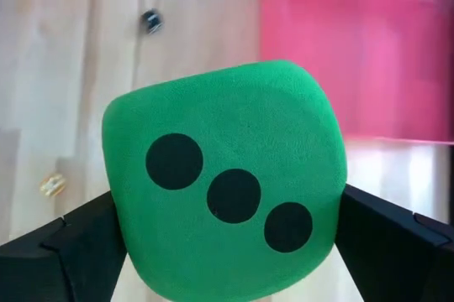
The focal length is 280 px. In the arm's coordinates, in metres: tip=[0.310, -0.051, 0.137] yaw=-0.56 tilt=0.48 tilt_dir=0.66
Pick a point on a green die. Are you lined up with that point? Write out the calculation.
Green die: at (224, 154)
Spot straight below the gripper: (236, 196)
Error right in the picture ≈ -0.011 m
Error up in the picture ≈ 0.016 m
Picture right, in the arm's axes = (cos(yaw), sin(yaw)) = (cos(-0.56), sin(-0.56)) = (0.847, -0.531)
Picture up, in the arm's axes = (-sin(yaw), cos(yaw)) = (0.531, 0.847)
Move = error right × picture right + error up × picture up = -0.011 × (0.847, -0.531) + 0.016 × (0.531, 0.847) = (-0.001, 0.019) m
Goal = tip + move = (0.310, -0.051) + (-0.001, 0.019) = (0.309, -0.032) m
Length of the move = √((-0.001)² + 0.019²) = 0.019 m
Lined up (within 0.02 m)? 0.019 < 0.02, so yes
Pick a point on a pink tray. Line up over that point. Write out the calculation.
Pink tray: at (374, 46)
Spot straight below the gripper: (236, 196)
Error right in the picture ≈ 0.202 m
Error up in the picture ≈ 0.151 m
Picture right, in the arm's axes = (cos(yaw), sin(yaw)) = (cos(-0.56), sin(-0.56)) = (0.847, -0.531)
Picture up, in the arm's axes = (-sin(yaw), cos(yaw)) = (0.531, 0.847)
Move = error right × picture right + error up × picture up = 0.202 × (0.847, -0.531) + 0.151 × (0.531, 0.847) = (0.251, 0.021) m
Goal = tip + move = (0.310, -0.051) + (0.251, 0.021) = (0.561, -0.030) m
Length of the move = √(0.251² + 0.021²) = 0.252 m
Lined up to begin with (within 0.02 m)? 0.252 ≥ 0.02, so no
